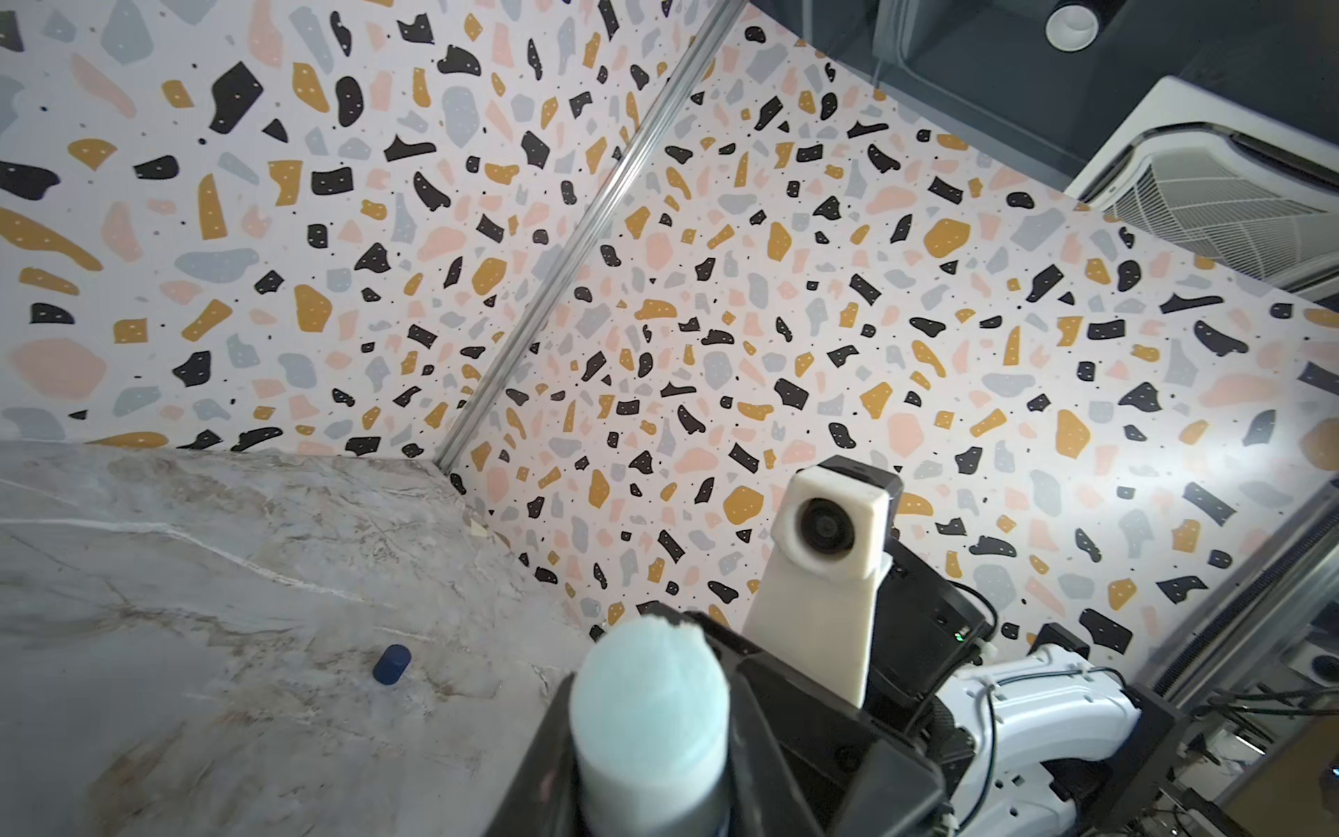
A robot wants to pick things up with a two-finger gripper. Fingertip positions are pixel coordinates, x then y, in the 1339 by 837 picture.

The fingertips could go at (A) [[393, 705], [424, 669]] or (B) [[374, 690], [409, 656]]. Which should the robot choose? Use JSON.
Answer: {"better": "B", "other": "misses"}

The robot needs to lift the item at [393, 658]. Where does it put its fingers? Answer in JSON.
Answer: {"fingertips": [[366, 657], [410, 681]]}

